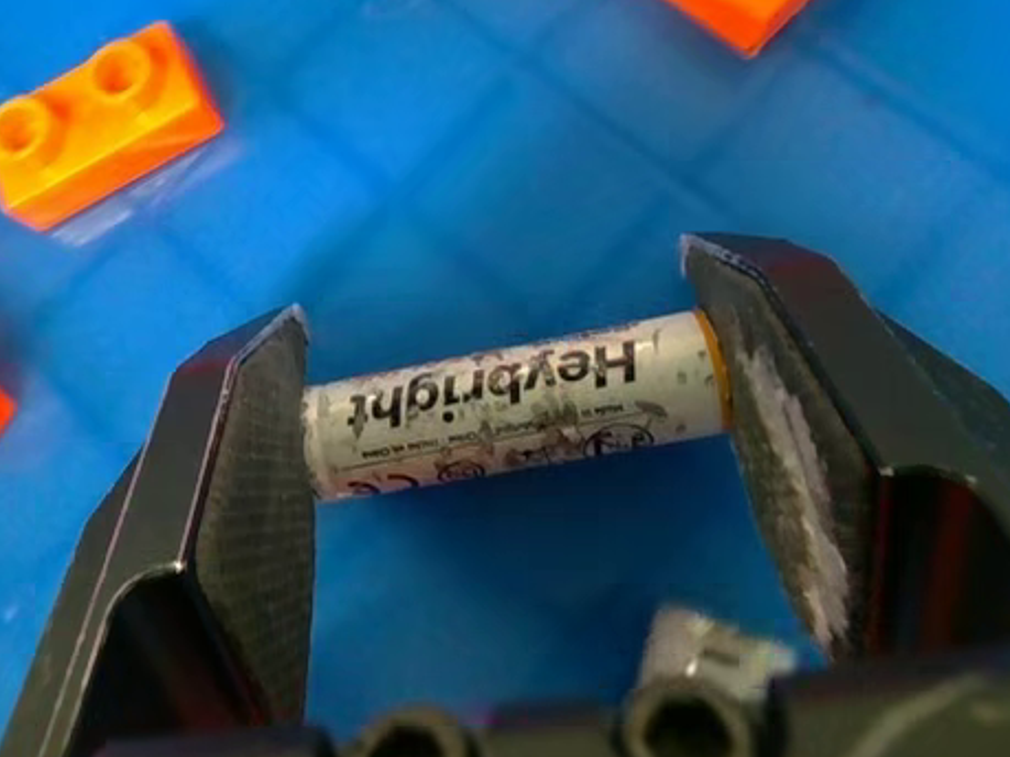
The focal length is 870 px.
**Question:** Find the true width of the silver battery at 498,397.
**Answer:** 1.3 cm

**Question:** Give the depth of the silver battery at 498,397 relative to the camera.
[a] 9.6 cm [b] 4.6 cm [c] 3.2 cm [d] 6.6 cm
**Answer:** a

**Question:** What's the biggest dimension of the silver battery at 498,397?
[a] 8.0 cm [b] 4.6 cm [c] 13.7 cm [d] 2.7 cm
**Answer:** b

